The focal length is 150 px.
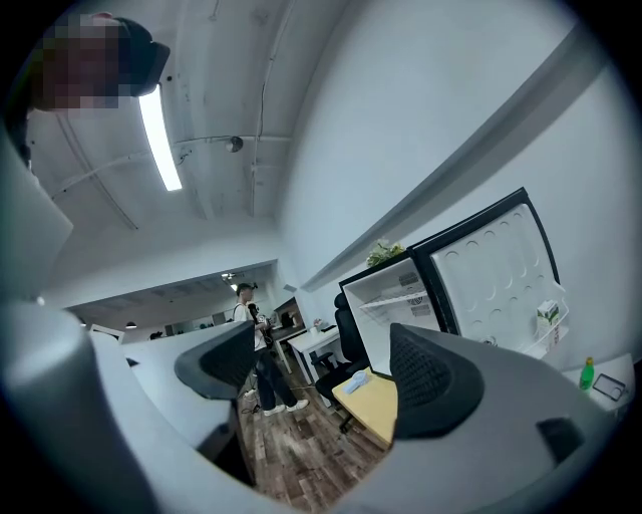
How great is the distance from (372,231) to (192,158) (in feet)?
7.166

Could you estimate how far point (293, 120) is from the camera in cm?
141.1

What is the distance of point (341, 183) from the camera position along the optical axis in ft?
3.573

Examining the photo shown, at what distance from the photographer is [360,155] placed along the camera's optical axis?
87.2 cm

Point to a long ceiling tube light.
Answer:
(162, 136)

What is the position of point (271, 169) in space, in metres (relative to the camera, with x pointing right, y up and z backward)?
(-0.715, 1.185, -1.949)

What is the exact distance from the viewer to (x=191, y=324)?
3487 millimetres

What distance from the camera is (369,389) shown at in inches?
19.84

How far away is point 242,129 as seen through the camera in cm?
126.2

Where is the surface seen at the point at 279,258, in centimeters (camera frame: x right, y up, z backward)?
(-74.1, -10.3, -260.6)

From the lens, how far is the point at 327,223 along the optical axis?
4.468 feet

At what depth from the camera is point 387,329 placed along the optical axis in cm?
65.4

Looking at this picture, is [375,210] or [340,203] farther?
[340,203]

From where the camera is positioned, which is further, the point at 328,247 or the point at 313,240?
the point at 313,240

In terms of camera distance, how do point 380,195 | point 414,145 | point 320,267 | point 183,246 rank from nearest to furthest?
1. point 414,145
2. point 380,195
3. point 320,267
4. point 183,246

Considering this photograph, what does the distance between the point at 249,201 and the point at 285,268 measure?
1.346 metres

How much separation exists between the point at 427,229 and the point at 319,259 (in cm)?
111.2

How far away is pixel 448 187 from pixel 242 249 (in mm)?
2726
